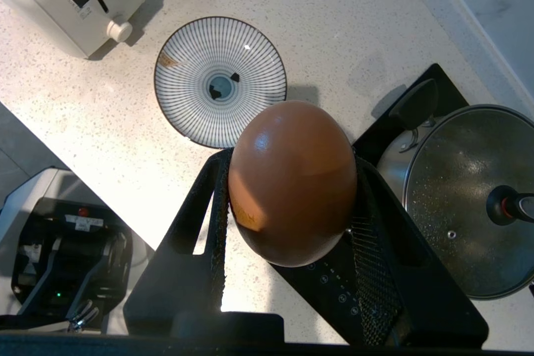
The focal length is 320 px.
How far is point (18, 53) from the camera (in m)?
0.41
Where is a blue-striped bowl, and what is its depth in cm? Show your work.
Location: (219, 73)
Edges: (168, 121), (263, 34)
Apparent size = sqrt((263 - 168)**2 + (121 - 34)**2) = 129 px
Physical size ~ 18.3 cm
Depth = focal length * physical size / apparent size = 320 * 18.3 / 129 = 45.4 cm
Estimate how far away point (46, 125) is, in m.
0.42
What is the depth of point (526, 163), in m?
0.43
